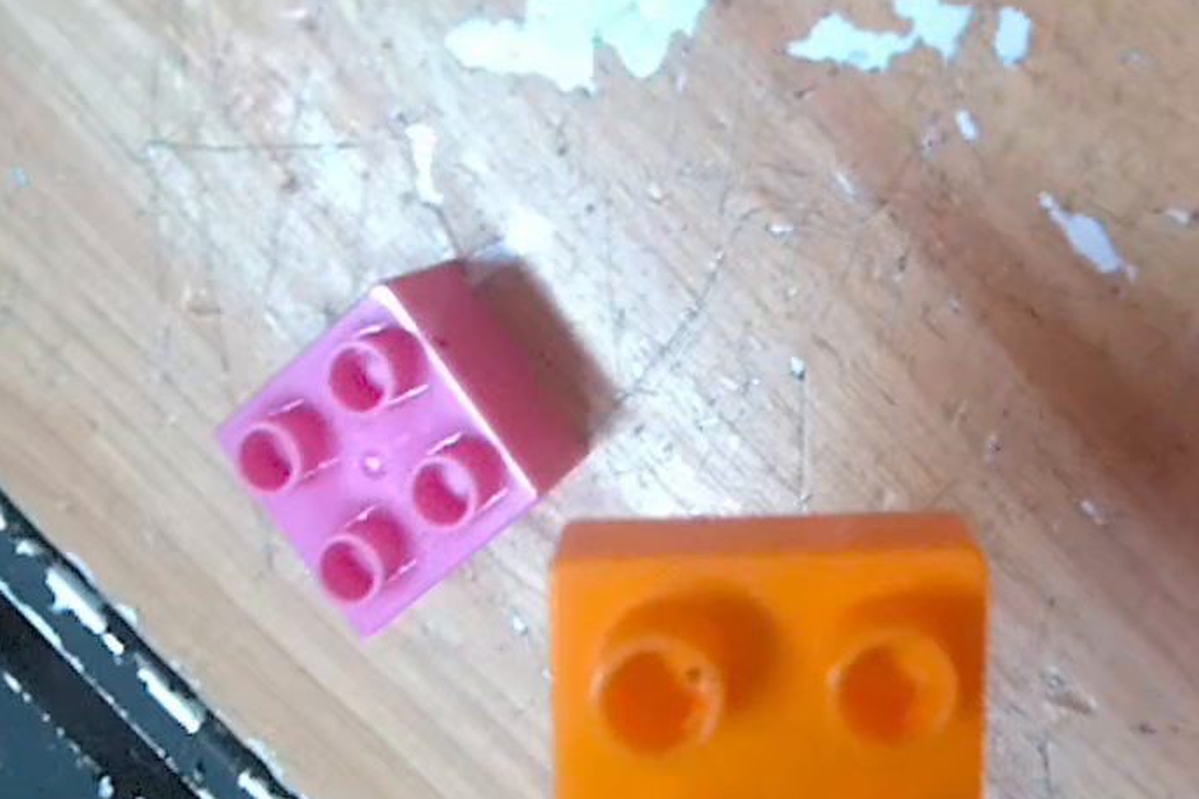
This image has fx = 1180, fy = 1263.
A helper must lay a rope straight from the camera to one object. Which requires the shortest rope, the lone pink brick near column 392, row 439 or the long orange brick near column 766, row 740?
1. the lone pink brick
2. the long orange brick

2.

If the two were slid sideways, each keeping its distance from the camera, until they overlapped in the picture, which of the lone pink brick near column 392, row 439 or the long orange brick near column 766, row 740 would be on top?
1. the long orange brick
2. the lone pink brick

1.

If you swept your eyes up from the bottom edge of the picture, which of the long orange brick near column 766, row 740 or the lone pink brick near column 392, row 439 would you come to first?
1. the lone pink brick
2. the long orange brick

2.

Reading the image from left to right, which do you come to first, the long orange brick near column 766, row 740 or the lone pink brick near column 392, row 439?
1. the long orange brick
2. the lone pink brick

2.

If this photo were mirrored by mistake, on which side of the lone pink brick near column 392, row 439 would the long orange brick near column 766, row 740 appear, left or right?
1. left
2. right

1.

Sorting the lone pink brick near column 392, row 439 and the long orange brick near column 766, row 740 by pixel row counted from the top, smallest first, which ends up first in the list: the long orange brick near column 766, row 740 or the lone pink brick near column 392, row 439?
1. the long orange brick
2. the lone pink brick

2.

